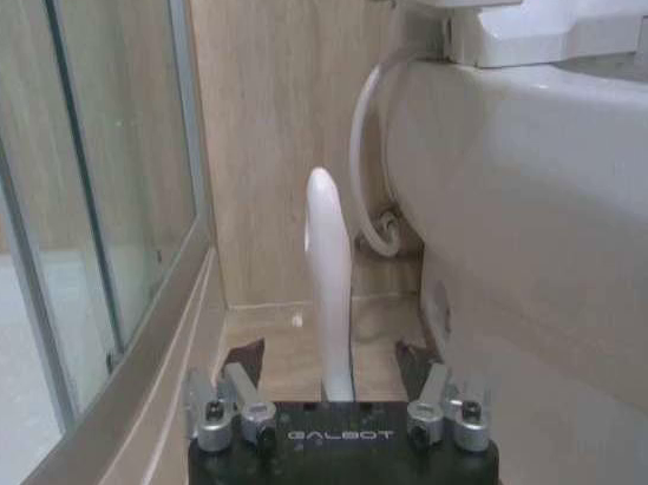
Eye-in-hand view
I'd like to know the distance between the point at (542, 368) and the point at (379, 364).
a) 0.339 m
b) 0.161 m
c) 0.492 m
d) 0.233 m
a) 0.339 m
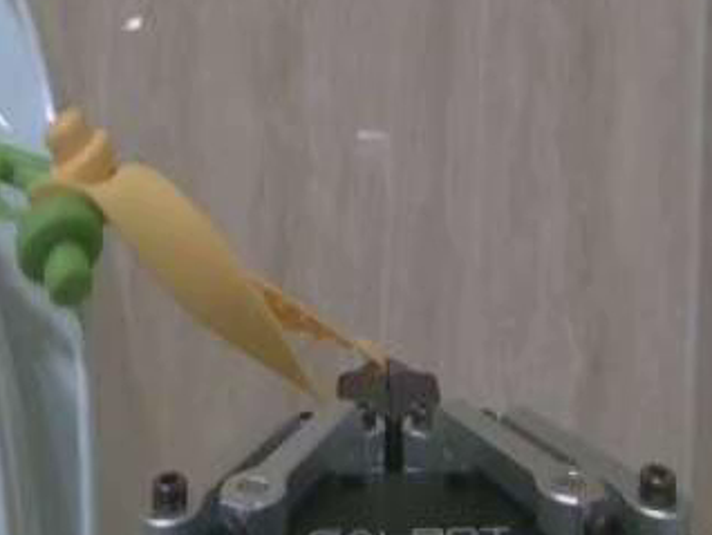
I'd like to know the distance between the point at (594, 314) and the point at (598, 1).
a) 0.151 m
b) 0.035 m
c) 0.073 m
a) 0.151 m
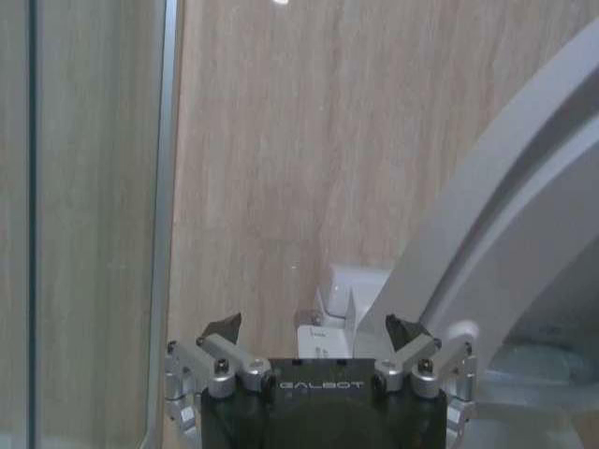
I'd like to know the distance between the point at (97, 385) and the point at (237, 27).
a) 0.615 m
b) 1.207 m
a) 0.615 m
